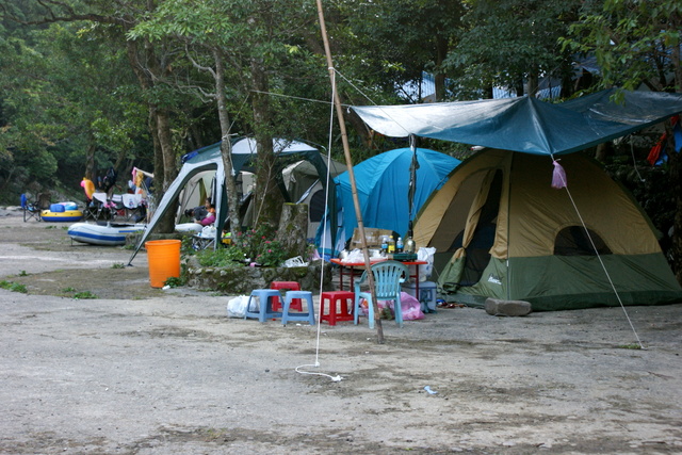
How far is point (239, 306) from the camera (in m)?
9.164
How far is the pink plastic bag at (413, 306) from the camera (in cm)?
932.8
